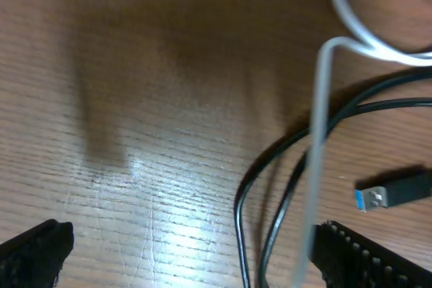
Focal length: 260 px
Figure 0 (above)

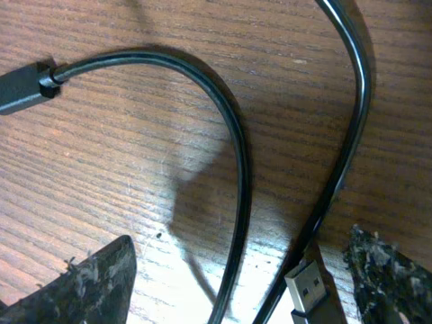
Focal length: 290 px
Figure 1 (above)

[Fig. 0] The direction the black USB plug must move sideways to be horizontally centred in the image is left.
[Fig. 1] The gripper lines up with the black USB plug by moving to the left.
